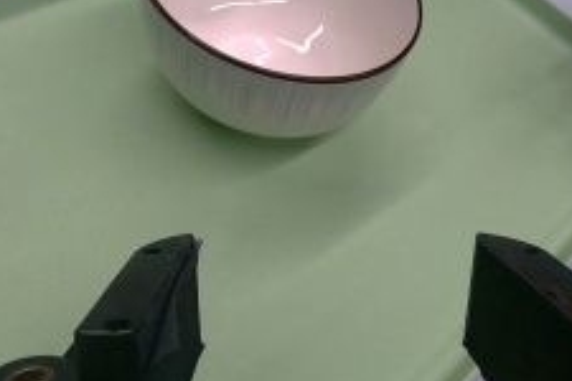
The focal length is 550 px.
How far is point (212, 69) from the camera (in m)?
0.195
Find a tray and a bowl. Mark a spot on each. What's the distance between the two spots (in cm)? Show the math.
Tray: pixel (6, 143), depth ≈ 22.7 cm
Bowl: pixel (283, 26), depth ≈ 26.9 cm
Difference in the image plane ≈ 13.2 cm
Depth difference = 26.9 - 22.7 = 4.2 cm
Total distance = sqrt(difference in the image plane^2 + depth difference^2) = sqrt(13.2^2 + 4.2^2) = 13.9 cm
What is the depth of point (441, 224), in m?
0.258
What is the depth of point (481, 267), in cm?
9.7
